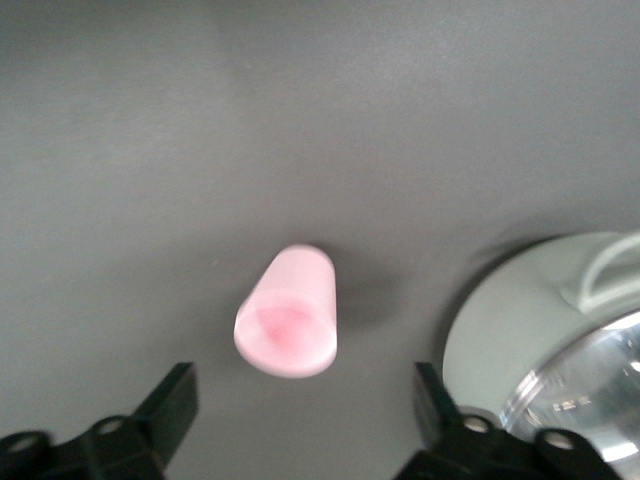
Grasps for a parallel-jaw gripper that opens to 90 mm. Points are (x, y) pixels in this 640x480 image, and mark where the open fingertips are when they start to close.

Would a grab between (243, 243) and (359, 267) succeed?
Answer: No

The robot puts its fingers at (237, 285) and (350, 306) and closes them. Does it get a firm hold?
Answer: Yes

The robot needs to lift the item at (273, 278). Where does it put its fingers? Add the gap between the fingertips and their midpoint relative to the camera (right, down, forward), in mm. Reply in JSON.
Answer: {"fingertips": [[228, 302], [352, 326]], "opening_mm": 81, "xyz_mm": [-20, 47, 247]}

